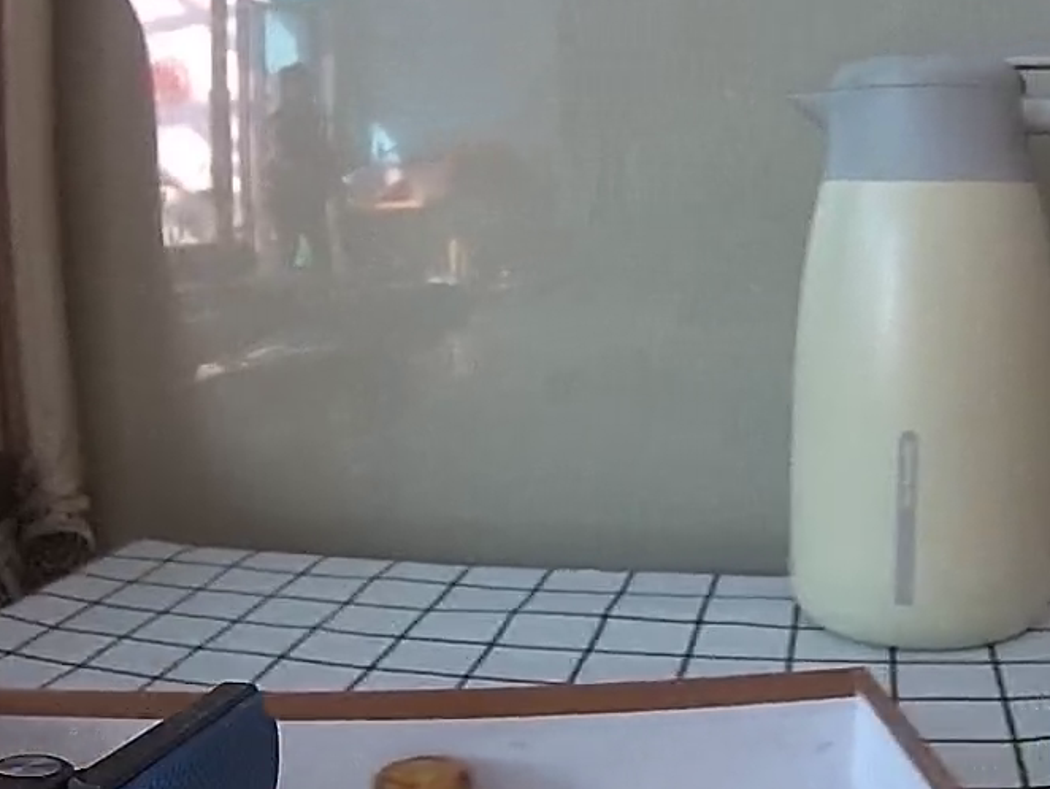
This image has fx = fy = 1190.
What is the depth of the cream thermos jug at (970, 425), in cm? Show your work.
Actual size ~ 26.7 cm
Endpoints: (968, 644), (976, 60)
Apparent size = sqrt((976 - 968)**2 + (644 - 60)**2) = 584 px
Distance = focal length * actual size / apparent size = 1190 * 26.7 / 584 = 54.4 cm
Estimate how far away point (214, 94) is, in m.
0.70
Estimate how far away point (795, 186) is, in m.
0.66
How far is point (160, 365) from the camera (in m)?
0.74
